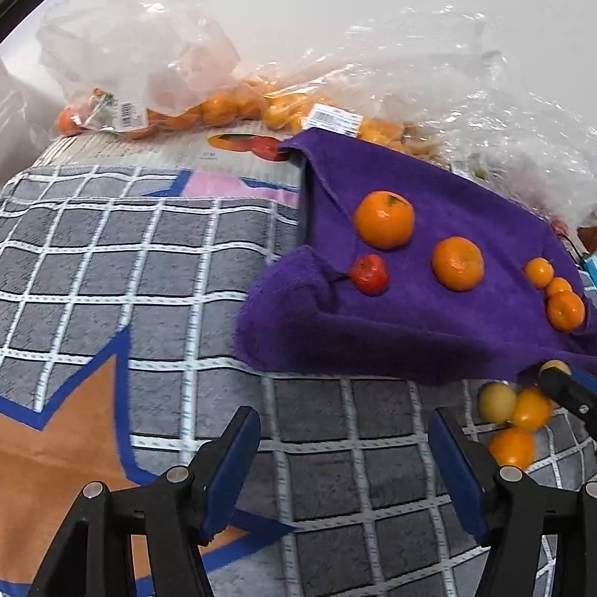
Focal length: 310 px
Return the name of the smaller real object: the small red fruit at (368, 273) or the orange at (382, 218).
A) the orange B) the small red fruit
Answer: B) the small red fruit
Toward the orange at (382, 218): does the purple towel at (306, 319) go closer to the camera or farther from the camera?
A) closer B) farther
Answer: B) farther
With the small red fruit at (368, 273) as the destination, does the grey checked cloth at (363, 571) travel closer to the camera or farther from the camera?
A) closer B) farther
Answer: B) farther
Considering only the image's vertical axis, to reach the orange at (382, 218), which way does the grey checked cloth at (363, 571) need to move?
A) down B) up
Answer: B) up
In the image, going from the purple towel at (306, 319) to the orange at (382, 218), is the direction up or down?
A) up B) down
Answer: A) up
